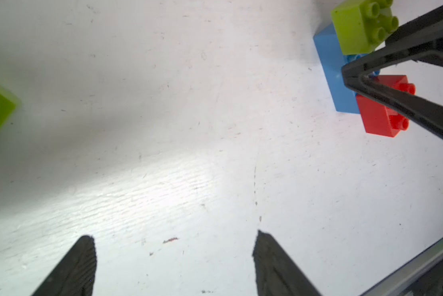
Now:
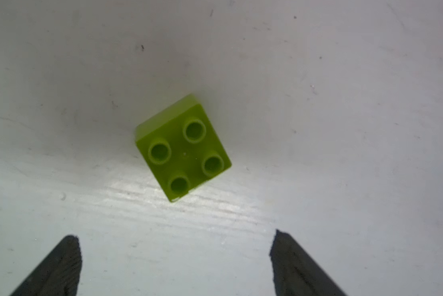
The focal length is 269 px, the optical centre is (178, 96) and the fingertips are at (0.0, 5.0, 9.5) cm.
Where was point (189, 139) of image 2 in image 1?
out of view
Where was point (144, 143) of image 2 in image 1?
out of view
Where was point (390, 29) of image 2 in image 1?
out of view
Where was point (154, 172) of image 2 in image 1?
out of view
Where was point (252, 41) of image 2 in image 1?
out of view
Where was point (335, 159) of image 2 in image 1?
[146, 67]
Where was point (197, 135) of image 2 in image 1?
out of view
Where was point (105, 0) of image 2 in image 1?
out of view
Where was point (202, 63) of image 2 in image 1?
out of view
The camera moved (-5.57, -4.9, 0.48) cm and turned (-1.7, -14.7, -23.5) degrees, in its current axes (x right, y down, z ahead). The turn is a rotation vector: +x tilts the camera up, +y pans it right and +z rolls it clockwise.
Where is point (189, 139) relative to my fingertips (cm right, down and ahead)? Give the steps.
Match in image 1: out of view, so can't triangulate
Depth ≈ 10.8 cm
Right of the camera = (x − centre x) × depth ÷ focal length = (189 − 178) × 10.8 ÷ 269 = 0.4 cm
Down from the camera = (y − centre y) × depth ÷ focal length = (139 − 96) × 10.8 ÷ 269 = 1.7 cm
Offset = (right, down, depth) − fingertips = (0.4, 1.7, 10.8) − (0.0, 5.0, 9.5) = (0.4, -3.3, 1.3) cm
Between the fingers? no
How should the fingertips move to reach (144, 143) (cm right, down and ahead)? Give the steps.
Match in image 1: out of view, so can't triangulate
Depth ≈ 11.1 cm
Right of the camera = (x − centre x) × depth ÷ focal length = (144 − 178) × 11.1 ÷ 269 = -1.4 cm
Down from the camera = (y − centre y) × depth ÷ focal length = (143 − 96) × 11.1 ÷ 269 = 1.9 cm
Offset = (right, down, depth) − fingertips = (-1.4, 1.9, 11.1) − (0.0, 5.0, 9.5) = (-1.4, -3.1, 1.6) cm
Between the fingers? no
